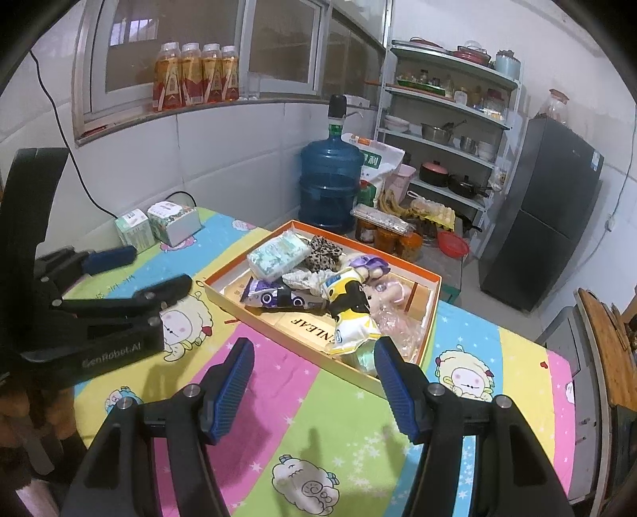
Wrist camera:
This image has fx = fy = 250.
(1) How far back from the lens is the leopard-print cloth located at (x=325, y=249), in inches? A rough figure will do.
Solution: 16 in.
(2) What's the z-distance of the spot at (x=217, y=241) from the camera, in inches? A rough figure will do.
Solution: 18 in.
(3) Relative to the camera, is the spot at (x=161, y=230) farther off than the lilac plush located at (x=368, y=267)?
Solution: Yes.
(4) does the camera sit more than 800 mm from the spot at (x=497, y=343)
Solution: No.
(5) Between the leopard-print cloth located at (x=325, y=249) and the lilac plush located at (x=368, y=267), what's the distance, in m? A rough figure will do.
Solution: 0.10 m.
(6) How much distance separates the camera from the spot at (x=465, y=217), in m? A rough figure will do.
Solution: 1.73 m.
